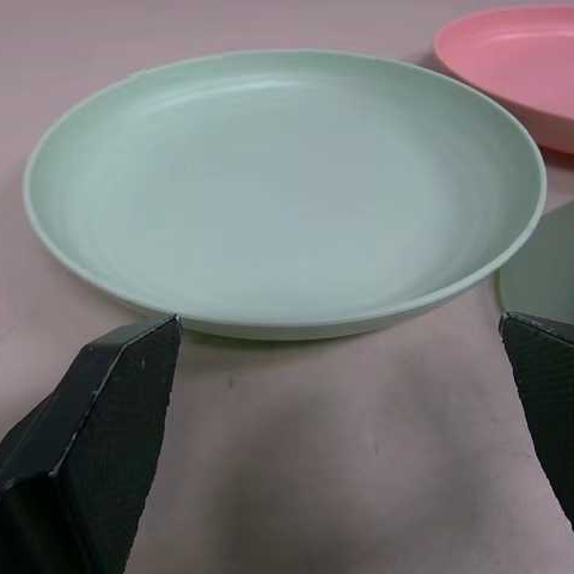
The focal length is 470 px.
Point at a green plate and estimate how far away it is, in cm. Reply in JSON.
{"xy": [274, 179], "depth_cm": 20.4}
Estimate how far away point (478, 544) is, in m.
0.107
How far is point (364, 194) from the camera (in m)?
0.198
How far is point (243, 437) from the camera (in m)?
0.125
